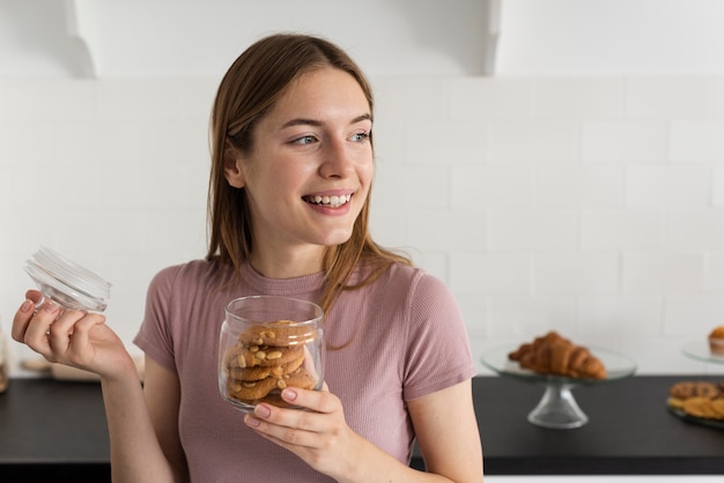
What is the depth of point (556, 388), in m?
1.870
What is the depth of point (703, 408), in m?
1.858
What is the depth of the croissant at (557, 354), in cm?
184.8
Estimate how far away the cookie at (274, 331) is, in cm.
90.3
